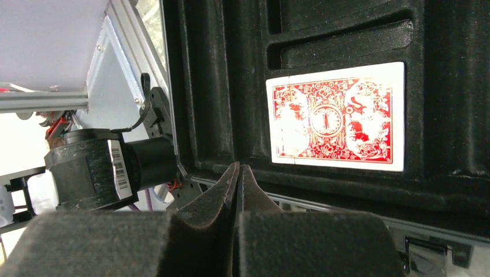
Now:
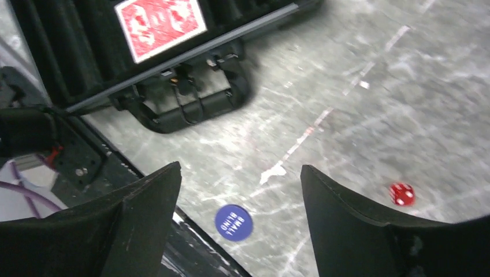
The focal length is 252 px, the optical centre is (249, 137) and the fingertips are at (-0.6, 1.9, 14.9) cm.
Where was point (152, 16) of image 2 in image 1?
[316, 114]
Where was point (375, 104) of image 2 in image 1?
out of view
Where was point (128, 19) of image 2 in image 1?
[279, 105]
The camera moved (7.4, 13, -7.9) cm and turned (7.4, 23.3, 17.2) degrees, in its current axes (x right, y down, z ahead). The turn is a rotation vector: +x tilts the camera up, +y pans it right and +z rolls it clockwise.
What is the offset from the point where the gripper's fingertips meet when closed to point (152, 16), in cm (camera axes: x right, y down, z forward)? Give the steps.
Match in image 1: (316, 114)
Lens distortion: small
Corrected for the turn = (316, 114) rotated by (-7.4, -23.3, -17.2) degrees = (208, 144)
Disparity in y = 144 − 16 = 128 px
Pixels from centre = 144 − 137 = 7 px
Depth = (focal length × move down − pixels from centre × move ahead) / disparity = (252 × 13 − 7 × (-7.9)) / 128 = (3276 − (-55.3)) / 128 = 3331.3 / 128 = 26.0 cm
Right of the camera ≈ -10.2 cm
Down from the camera ≈ -12.7 cm
Offset = (right, down, depth) − fingertips = (-10.2, -12.7, 26.0) − (-0.6, 1.9, 14.9) = (-9.6, -14.6, 11.1) cm
Between the fingers? no
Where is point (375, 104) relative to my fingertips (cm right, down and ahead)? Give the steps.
Match in image 1: out of view, so can't triangulate
Depth by eye ≈ 24.6 cm
Right of the camera ≈ 12.5 cm
Down from the camera ≈ -3.2 cm
Offset = (right, down, depth) − fingertips = (12.5, -3.2, 24.6) − (-0.6, 1.9, 14.9) = (13.1, -5.1, 9.7) cm
Between the fingers? no
